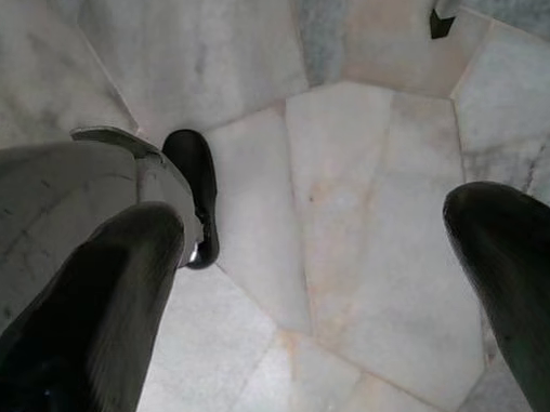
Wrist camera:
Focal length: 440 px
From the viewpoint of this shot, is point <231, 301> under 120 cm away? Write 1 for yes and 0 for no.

1

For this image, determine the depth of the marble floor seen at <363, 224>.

63.1 cm.

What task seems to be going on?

It's not clear, but the open gripper is pointed down at the floor with nothing between its fingers.

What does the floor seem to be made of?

The floor seems to be made of irregular slabs of pale marble or similar stone.

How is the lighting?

Dim and uneven

